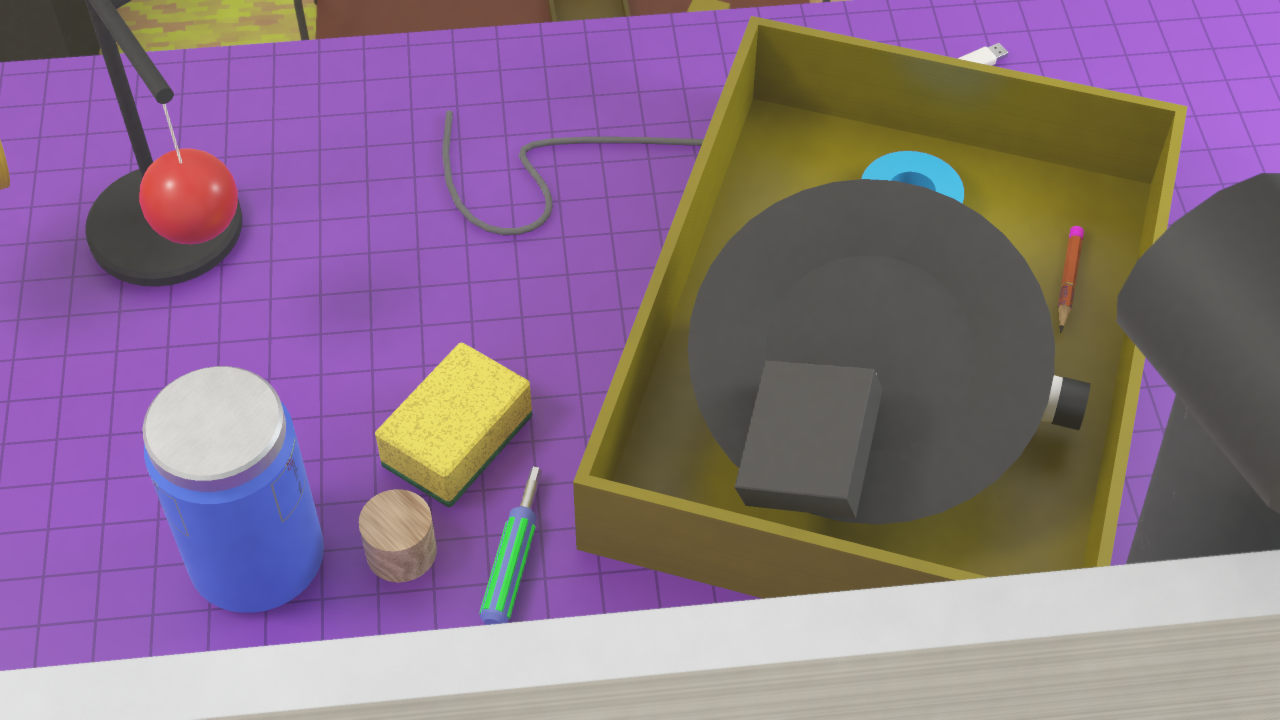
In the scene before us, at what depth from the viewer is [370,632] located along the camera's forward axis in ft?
3.49

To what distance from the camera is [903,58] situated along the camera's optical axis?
49.06 inches

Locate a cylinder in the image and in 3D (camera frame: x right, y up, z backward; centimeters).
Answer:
[398, 535], at (-14.0, -10.2, -106.2)

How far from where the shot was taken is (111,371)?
1.18 metres

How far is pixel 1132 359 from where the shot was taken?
1.09 meters

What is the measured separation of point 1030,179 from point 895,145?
97mm

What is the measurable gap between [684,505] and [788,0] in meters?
1.79

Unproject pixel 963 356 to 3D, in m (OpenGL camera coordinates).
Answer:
(0.194, 0.002, -1.093)

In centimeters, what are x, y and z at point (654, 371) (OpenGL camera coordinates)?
(0.9, -0.7, -117.4)

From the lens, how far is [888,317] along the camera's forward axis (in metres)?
1.10

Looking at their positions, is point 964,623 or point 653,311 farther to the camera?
point 653,311

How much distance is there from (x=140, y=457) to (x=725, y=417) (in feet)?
1.20

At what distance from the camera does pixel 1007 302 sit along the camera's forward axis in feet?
3.59

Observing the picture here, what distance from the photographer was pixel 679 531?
1.05 meters

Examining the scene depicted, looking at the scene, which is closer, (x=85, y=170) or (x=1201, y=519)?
(x=1201, y=519)

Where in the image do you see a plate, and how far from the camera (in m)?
[888,315], 1.105 m

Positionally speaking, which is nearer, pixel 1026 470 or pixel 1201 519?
pixel 1201 519

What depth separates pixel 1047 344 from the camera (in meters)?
1.08

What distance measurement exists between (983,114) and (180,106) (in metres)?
0.57
